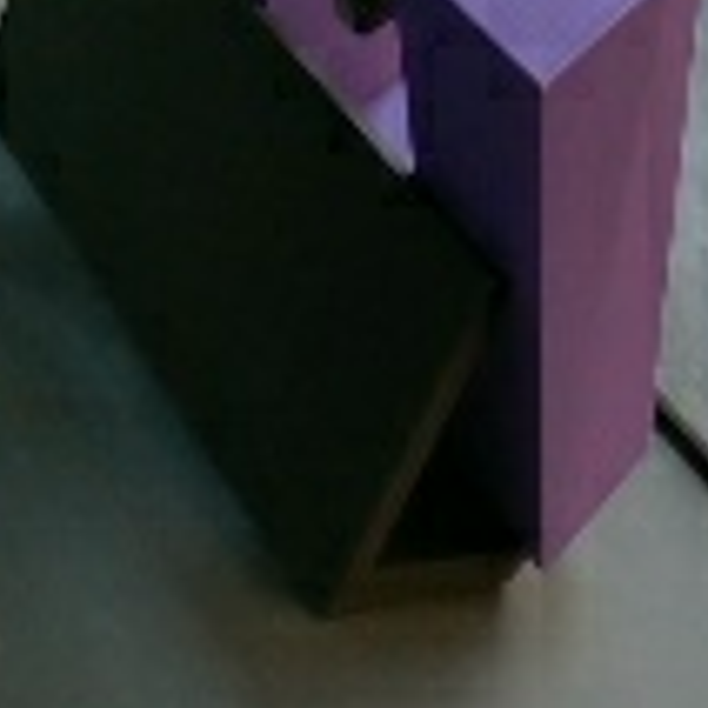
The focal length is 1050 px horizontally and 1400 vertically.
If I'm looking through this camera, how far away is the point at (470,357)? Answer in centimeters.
15.5 centimeters
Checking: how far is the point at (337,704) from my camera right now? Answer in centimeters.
15.1 centimeters
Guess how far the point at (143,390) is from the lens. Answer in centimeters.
18.3 centimeters
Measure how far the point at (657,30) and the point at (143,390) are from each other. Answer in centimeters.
9.7 centimeters
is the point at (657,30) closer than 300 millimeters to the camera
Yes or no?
yes
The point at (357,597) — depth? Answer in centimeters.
17.0 centimeters
